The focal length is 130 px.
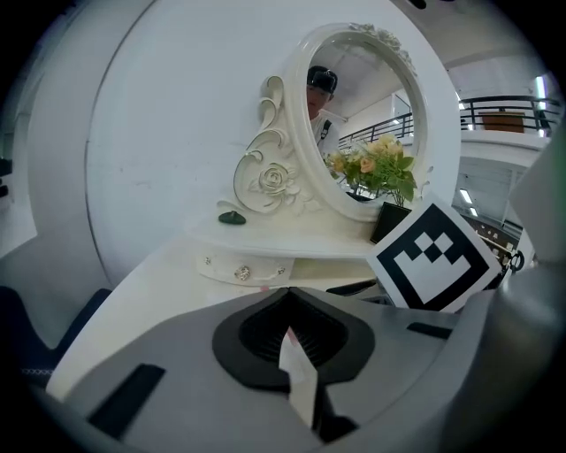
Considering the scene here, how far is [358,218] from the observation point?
0.34 m

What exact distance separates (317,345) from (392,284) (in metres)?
0.06

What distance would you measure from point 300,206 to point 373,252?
245mm

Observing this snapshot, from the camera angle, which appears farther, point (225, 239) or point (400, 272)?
point (225, 239)

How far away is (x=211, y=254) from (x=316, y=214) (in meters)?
0.25

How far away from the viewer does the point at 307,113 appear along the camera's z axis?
9.05 inches

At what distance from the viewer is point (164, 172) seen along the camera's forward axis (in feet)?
0.87

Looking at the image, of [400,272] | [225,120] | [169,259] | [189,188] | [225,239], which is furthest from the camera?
[189,188]

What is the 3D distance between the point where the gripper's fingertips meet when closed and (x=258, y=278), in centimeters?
12.8

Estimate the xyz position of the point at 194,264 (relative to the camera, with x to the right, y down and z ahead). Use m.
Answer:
(-0.182, 0.079, 0.234)

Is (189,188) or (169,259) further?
(189,188)

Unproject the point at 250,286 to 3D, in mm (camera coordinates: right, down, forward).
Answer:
(-60, 109, 222)

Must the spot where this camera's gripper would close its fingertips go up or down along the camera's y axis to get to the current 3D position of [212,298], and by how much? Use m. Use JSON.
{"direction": "down", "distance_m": 0.062}

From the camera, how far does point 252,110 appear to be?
0.839 ft

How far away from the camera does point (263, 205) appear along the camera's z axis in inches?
11.67

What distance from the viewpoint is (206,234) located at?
0.633 feet

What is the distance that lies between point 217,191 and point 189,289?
0.757 ft

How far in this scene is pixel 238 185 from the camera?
27.0cm

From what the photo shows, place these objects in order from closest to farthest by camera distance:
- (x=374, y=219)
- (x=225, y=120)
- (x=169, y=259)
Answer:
(x=169, y=259) → (x=225, y=120) → (x=374, y=219)

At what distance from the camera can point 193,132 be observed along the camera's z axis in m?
0.25

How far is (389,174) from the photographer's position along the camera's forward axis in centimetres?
20.9

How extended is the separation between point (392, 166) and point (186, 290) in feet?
1.44

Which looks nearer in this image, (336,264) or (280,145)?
(280,145)

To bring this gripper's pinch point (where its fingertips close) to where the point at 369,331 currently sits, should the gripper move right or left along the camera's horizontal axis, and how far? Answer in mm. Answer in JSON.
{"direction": "right", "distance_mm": 33}

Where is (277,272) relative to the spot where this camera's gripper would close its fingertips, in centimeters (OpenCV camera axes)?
(-2.0, 2.9, 11.6)

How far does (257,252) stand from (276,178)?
15.8cm

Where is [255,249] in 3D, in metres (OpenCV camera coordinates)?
(-0.042, 0.036, 0.189)
